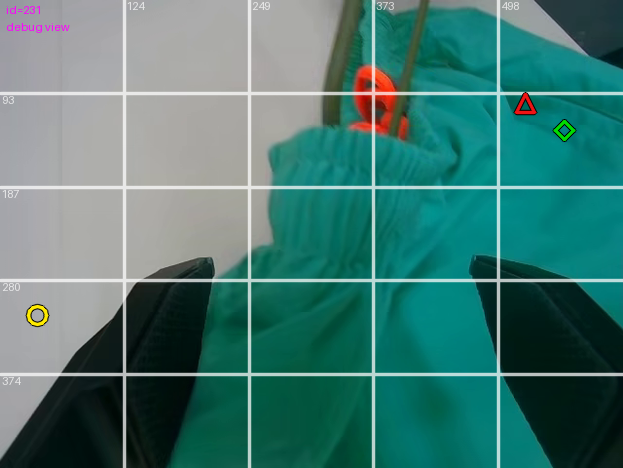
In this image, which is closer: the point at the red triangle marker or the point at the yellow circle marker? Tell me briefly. The point at the red triangle marker, it seems.
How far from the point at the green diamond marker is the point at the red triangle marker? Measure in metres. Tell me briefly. Roughly 0.023 m in a straight line.
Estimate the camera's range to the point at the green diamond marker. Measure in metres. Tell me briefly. I'd estimate 0.188 m.
